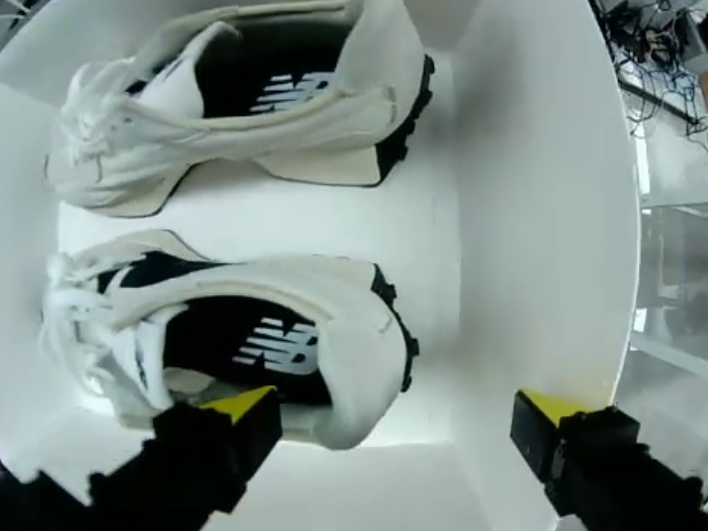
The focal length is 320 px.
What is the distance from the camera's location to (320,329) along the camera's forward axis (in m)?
0.114

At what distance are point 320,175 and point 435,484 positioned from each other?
0.215m

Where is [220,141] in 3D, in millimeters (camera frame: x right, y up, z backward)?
(-59, 54, -125)

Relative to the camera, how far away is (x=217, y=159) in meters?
0.207

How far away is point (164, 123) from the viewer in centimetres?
11.4

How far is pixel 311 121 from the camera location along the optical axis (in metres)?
0.123

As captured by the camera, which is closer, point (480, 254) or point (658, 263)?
point (480, 254)

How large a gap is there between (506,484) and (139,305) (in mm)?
194

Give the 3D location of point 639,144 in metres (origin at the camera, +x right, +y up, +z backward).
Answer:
(1.198, 0.551, -0.898)

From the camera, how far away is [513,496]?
115 mm

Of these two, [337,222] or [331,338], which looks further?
[337,222]

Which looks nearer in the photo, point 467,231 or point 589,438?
point 589,438

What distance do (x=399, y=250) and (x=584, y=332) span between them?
133mm

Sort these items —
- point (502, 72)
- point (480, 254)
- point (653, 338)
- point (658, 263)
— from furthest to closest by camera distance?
point (658, 263), point (653, 338), point (480, 254), point (502, 72)

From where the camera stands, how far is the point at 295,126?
4.88 inches

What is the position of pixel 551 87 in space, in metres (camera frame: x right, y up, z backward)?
(0.073, 0.070, -0.093)

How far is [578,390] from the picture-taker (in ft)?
0.281

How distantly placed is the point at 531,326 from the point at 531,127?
3.42 inches

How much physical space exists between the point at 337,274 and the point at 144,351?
0.388 ft

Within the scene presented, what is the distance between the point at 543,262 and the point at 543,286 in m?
0.010

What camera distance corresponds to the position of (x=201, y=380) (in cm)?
16.6

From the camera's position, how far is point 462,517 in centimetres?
13.7

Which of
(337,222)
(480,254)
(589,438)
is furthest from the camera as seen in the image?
(337,222)
